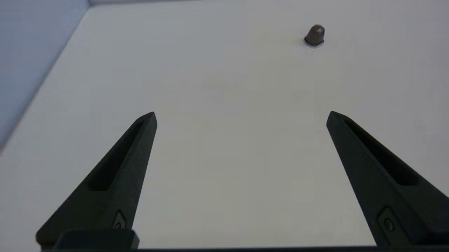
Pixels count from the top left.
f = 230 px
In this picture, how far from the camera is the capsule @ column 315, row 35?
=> Roughly 40cm
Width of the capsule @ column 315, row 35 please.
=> Roughly 3cm
